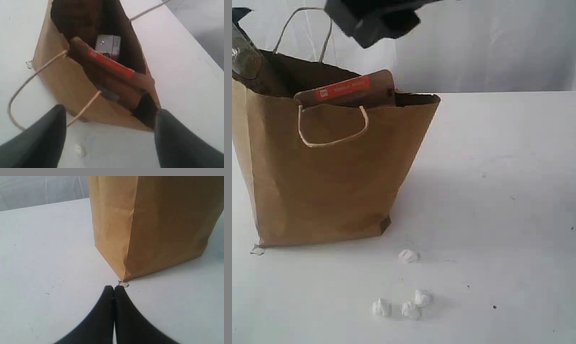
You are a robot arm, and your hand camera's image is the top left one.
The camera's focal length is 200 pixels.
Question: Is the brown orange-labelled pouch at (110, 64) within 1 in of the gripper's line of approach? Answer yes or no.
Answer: Yes

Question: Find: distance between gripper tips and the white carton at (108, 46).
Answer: It measures 9.4 in.

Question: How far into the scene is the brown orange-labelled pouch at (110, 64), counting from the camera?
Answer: The camera is 10.2 in from the brown orange-labelled pouch at (110, 64).

